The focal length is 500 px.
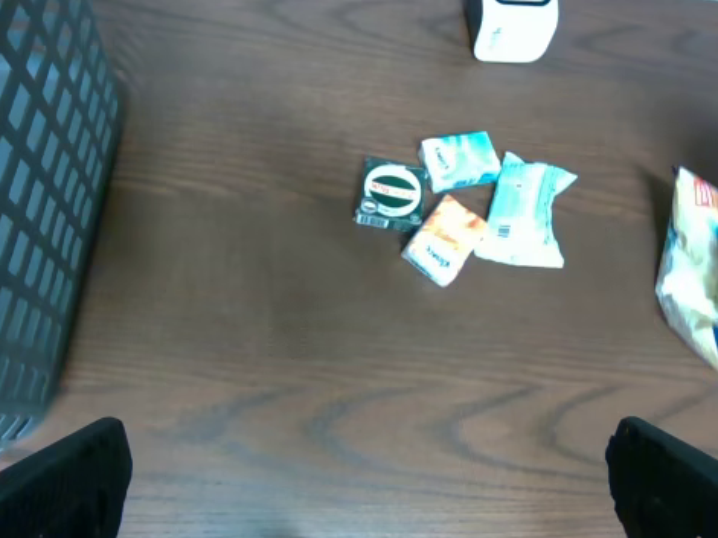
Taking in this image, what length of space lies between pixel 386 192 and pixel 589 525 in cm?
34.6

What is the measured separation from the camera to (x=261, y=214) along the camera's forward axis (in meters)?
0.480

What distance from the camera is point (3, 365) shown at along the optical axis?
0.299 meters

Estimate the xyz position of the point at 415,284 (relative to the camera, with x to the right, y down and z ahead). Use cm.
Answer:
(5.4, 1.5, 47.5)

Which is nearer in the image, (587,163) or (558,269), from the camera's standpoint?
(558,269)

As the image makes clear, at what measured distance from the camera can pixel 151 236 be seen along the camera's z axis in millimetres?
459

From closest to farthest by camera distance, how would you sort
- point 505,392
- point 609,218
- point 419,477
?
point 419,477 < point 505,392 < point 609,218

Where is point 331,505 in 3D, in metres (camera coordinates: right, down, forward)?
(-0.022, 0.192, 0.400)

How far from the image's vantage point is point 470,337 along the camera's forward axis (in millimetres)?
464

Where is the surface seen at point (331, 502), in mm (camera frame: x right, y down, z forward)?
(-22, 190, 401)

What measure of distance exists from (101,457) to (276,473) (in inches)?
13.56

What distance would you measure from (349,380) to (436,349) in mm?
85

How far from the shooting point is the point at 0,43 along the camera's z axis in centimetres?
25.7

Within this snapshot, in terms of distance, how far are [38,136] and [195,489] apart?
11.02 inches

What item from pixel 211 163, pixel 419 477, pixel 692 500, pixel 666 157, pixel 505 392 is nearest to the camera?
pixel 692 500

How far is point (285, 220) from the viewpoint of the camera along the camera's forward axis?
0.481 metres

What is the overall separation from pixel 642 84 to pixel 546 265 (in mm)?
309

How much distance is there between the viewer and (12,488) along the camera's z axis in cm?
6.7

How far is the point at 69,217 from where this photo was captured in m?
0.369

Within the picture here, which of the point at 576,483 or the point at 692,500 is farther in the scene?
the point at 576,483

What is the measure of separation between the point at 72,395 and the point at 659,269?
1.868 ft

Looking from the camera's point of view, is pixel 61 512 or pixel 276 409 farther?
pixel 276 409

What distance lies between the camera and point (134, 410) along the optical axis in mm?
406
